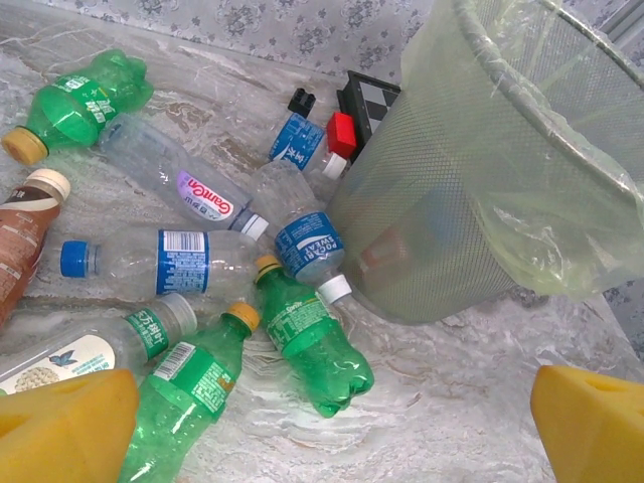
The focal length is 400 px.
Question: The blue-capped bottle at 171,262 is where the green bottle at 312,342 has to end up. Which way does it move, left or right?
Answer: left

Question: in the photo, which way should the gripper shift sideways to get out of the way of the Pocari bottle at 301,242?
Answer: right

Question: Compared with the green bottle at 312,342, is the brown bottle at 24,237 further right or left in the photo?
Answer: left

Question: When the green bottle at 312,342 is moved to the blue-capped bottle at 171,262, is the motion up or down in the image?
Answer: up

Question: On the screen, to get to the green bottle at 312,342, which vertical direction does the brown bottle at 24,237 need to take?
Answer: down

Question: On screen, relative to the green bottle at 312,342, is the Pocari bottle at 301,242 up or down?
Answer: up

